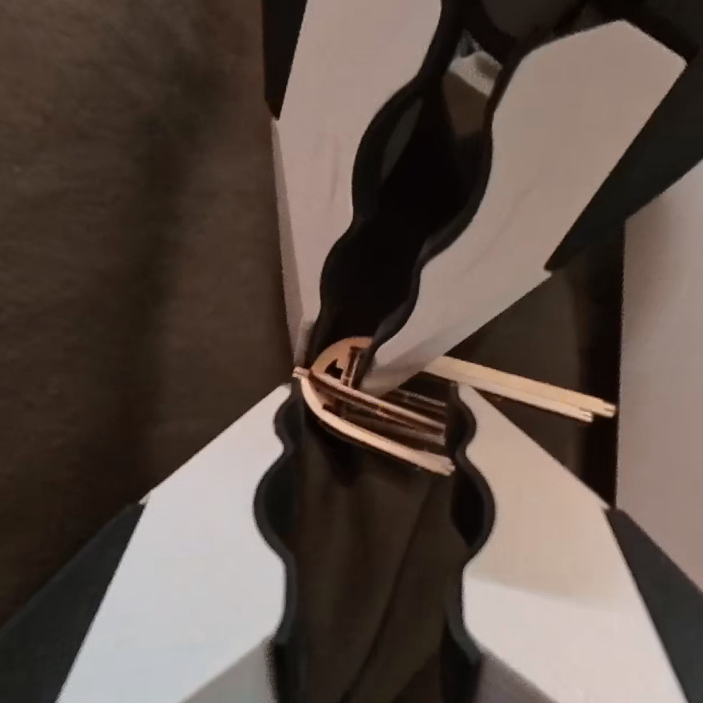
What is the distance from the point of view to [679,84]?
3.99 inches

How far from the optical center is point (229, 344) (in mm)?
139

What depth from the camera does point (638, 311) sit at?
0.598 ft

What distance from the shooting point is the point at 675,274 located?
0.18m

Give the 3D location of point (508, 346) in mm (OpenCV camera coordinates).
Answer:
(50, 0, 179)

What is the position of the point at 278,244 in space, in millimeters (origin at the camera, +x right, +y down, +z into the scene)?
(-18, -26, 155)

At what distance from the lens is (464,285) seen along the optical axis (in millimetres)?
126

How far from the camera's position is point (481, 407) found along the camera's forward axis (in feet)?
0.39

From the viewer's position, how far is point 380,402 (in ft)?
0.48

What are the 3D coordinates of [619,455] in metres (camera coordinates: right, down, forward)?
(0.085, 0.034, 0.172)

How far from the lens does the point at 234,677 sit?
0.06 m

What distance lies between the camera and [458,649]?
6.8 centimetres
